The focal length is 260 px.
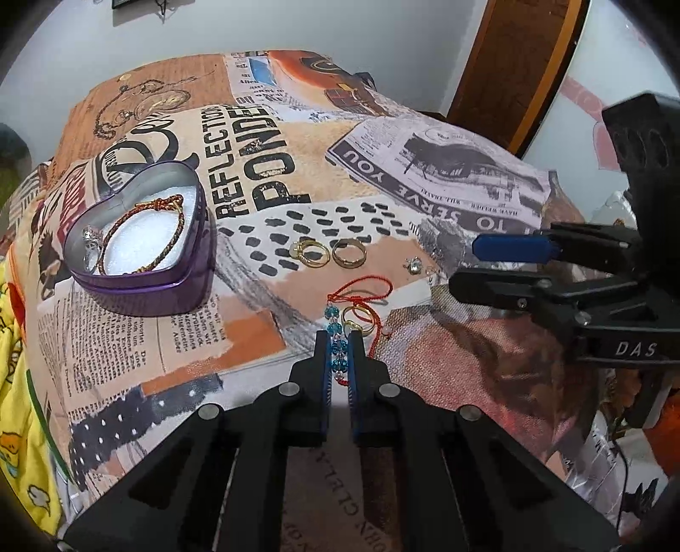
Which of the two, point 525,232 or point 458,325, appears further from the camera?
point 525,232

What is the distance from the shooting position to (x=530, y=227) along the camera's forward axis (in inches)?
7.10

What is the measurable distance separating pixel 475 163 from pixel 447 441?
0.272 meters

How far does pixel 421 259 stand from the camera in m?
0.181

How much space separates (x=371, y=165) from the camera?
23.3 centimetres

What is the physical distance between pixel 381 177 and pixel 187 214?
0.171 m

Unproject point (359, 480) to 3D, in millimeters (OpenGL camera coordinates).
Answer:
(8, -86, -83)

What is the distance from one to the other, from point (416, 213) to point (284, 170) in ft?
0.380

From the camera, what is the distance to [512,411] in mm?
109

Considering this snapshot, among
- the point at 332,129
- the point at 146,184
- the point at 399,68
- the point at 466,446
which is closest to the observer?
the point at 466,446

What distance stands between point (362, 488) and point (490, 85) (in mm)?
2198

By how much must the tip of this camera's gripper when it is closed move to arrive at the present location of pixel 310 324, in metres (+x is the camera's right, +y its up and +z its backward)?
(-0.016, 0.009, -0.002)

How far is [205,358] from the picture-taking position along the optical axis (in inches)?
4.11

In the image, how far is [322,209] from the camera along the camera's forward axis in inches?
7.48

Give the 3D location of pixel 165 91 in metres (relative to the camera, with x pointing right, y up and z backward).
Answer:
(-0.398, 0.411, -0.378)

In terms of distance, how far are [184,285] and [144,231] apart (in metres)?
0.050

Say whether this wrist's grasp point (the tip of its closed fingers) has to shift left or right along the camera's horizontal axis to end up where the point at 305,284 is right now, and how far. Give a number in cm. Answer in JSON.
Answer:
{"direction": "left", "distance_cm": 2.0}

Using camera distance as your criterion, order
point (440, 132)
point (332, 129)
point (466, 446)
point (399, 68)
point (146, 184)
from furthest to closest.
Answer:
point (399, 68), point (440, 132), point (332, 129), point (146, 184), point (466, 446)

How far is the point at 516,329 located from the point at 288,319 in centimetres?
15.5

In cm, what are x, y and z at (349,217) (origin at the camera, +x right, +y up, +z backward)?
(0.6, 4.2, -19.3)

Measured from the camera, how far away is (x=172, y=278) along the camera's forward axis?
0.326ft

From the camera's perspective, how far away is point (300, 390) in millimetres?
78

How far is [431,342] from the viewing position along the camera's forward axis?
0.138 meters

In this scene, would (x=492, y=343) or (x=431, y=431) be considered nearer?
(x=431, y=431)

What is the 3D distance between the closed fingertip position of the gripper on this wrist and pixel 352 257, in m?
0.060

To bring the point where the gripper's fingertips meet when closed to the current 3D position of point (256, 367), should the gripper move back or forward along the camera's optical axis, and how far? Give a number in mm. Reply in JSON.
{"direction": "back", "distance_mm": 21}

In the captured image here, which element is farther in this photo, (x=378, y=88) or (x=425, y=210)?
(x=378, y=88)
